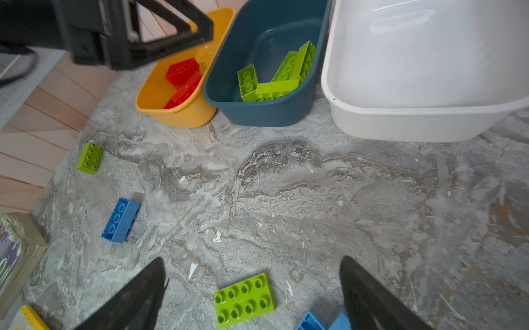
Held up as a printed transparency and seen from its printed side, which side of the blue lego at x=124, y=214 would the lime green lego at x=245, y=300 be on, right or left?

right

Which direction of camera yaw, right or left, would take the white tub at x=425, y=74 farther from the middle of the image?

left

Starting at the middle of the photo, does the path to the white tub at x=425, y=74 head towards or away from the left border?

away from

If an editor dragged the two together until they overlapped, respecting occlusion by depth, which of the blue lego at x=124, y=214 or the lime green lego at x=245, y=300 would stay fully visible?

the lime green lego

Which half of the photo should I crop off to remove the blue lego at x=124, y=214, left or right?

left

